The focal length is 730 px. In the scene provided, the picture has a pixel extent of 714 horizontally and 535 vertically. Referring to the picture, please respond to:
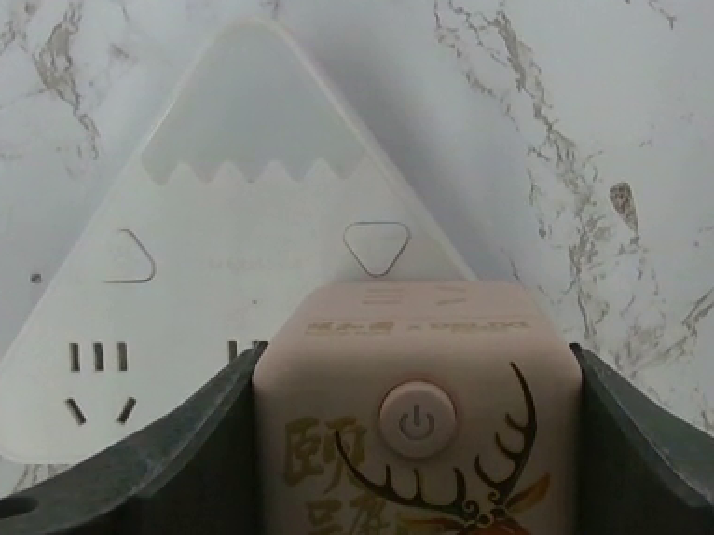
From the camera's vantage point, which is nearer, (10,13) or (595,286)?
(595,286)

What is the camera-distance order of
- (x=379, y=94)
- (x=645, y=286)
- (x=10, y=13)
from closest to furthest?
1. (x=645, y=286)
2. (x=379, y=94)
3. (x=10, y=13)

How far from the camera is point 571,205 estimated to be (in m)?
0.220

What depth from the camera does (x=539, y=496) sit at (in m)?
0.119

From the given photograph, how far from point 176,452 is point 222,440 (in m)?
0.014

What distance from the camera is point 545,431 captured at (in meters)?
0.118

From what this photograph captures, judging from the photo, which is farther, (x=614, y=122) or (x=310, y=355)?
(x=614, y=122)

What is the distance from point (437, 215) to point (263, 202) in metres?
0.061

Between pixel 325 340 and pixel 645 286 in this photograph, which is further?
pixel 645 286

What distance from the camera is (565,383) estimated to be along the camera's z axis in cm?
11.8

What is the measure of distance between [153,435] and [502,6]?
0.602ft

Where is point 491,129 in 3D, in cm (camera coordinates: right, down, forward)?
(4.2, -4.3, 22.7)

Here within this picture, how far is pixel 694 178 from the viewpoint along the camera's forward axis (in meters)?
0.216

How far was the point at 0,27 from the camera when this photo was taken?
0.834ft

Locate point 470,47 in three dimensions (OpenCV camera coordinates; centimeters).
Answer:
(3.7, -7.1, 23.2)

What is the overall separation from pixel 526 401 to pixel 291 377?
0.127 feet

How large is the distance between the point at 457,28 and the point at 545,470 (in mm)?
159

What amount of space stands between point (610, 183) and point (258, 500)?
0.483 ft

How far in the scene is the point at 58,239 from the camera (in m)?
0.240

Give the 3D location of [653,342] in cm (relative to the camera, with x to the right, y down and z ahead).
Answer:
(8.9, 2.2, 21.1)

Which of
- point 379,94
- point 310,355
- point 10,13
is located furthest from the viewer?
point 10,13

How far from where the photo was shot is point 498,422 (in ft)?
0.387

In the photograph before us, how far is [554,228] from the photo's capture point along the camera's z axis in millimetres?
220
